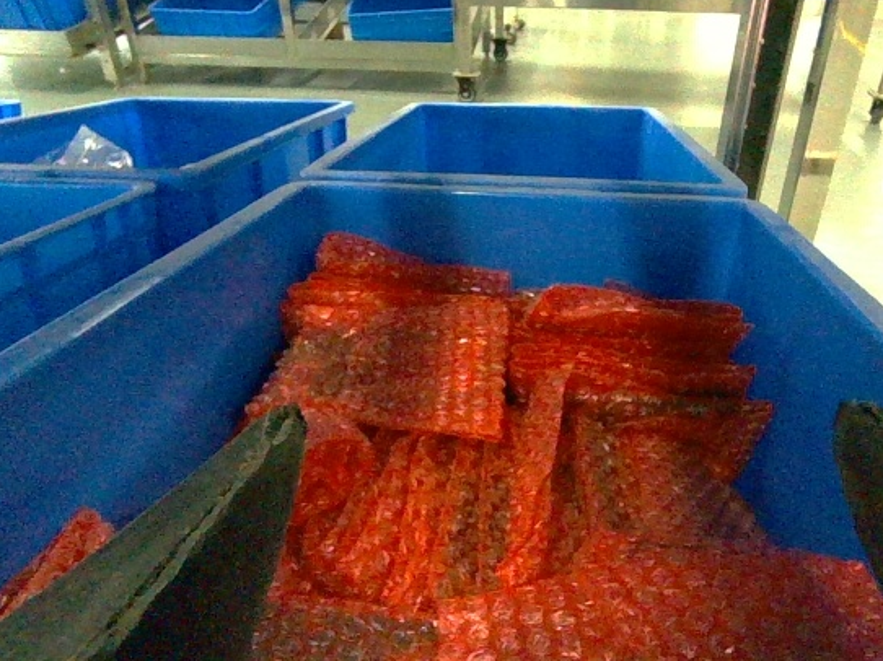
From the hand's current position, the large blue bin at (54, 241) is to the left.
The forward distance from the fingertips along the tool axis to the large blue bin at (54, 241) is 28 centimetres.
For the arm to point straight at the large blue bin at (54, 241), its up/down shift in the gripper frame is 11 centimetres down.
